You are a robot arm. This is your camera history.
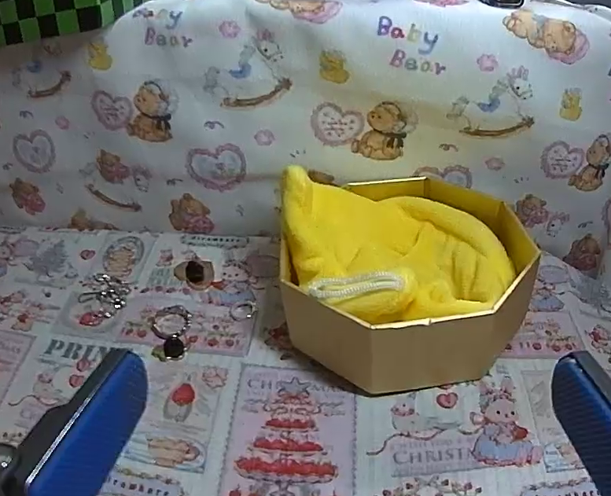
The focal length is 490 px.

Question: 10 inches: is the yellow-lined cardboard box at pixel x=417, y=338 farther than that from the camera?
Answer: no

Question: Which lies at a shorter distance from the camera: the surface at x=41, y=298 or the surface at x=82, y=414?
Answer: The surface at x=82, y=414 sits closer.

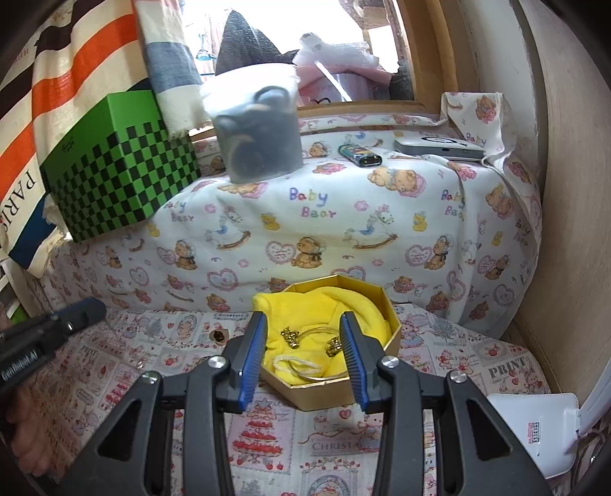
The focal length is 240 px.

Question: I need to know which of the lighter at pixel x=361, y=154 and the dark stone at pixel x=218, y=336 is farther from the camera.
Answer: I'd go with the dark stone.

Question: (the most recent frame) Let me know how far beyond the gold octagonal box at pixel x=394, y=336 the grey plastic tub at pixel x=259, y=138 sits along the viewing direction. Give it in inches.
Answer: Something like 1.1 inches.

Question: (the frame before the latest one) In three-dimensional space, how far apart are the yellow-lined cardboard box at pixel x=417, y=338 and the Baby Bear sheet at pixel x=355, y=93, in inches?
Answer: roughly 5.2 inches

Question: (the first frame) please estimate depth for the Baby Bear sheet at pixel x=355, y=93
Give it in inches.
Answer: 9.5 inches or so.

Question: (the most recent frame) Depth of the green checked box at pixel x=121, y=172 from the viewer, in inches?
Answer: It's 6.0 inches away.

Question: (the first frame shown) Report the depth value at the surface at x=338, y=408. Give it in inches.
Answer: The depth is 7.9 inches.

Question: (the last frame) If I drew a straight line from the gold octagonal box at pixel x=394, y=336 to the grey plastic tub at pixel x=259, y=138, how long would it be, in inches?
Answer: About 7.5 inches apart.

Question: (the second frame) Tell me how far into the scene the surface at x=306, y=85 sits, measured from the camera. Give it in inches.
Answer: Approximately 11.4 inches.

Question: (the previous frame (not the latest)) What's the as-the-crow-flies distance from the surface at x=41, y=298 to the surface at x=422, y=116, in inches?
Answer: Roughly 9.6 inches.

